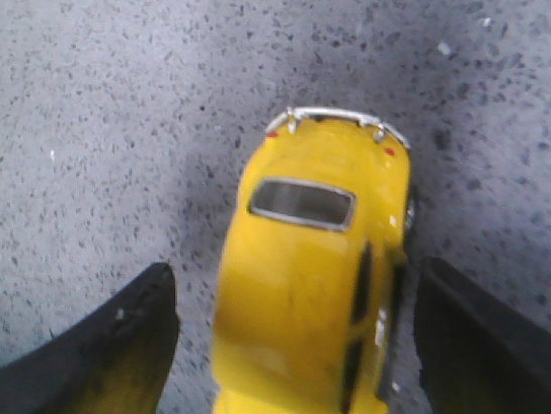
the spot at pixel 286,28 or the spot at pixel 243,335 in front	The spot at pixel 243,335.
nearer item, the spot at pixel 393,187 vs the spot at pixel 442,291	The spot at pixel 442,291.
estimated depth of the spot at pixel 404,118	5 inches.
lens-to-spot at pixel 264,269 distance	4 inches.
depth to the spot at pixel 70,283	8 inches.
